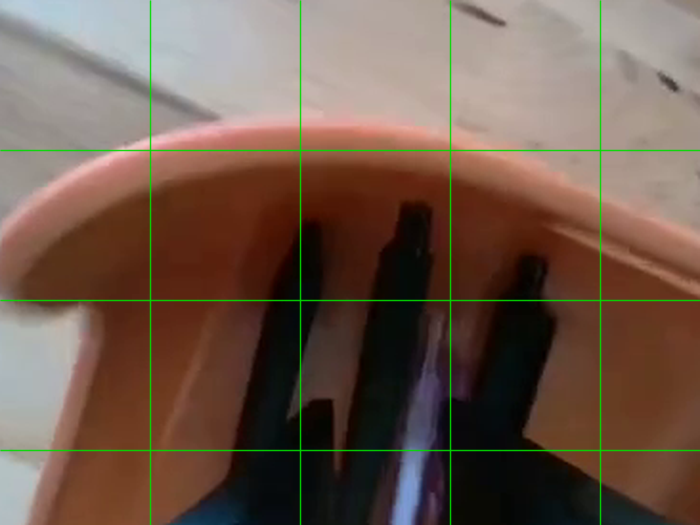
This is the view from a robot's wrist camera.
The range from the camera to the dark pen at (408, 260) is 122mm.
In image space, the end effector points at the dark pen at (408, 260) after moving up.
